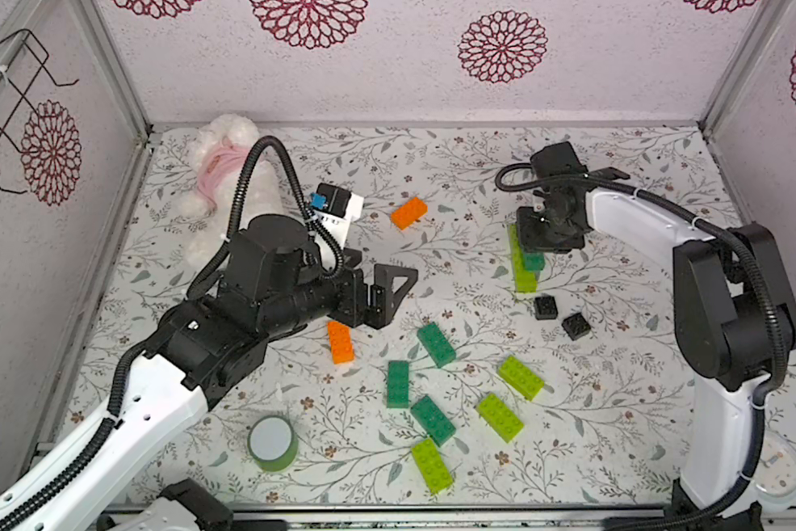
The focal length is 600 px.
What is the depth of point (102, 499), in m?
0.451
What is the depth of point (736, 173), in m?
1.204
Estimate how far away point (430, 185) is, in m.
1.148
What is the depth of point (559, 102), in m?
1.252
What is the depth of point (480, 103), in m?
1.248
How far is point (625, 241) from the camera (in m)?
0.681
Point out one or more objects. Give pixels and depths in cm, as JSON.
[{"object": "lime lego brick", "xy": [516, 374], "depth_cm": 89.0}, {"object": "green tape roll", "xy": [272, 440], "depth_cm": 78.9}, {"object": "lime lego brick", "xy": [503, 419], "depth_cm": 84.8}, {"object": "black small lego", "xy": [576, 326], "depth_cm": 93.5}, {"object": "lime lego brick", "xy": [432, 466], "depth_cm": 80.8}]
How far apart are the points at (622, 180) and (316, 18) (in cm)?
62.9
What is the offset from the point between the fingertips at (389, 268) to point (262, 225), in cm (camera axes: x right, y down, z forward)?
-11.7, -6.4, -16.4
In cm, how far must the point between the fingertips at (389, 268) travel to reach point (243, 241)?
23.7
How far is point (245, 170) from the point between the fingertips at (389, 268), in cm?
25.5
